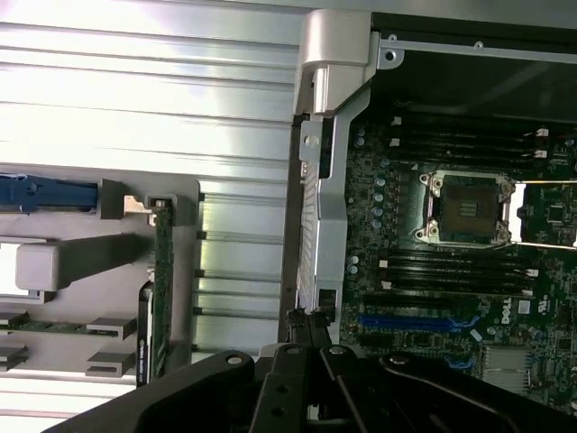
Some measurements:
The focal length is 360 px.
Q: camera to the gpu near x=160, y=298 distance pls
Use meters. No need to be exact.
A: Roughly 0.30m from the viewpoint.
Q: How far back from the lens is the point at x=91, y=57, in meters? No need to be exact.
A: Roughly 0.36m.
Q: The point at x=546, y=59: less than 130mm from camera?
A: no
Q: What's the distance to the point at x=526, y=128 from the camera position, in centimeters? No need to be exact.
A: Its depth is about 35cm.
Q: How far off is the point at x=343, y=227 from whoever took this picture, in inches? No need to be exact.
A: Around 8in.
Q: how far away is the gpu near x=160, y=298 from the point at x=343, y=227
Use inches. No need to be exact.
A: Roughly 7in in a straight line.
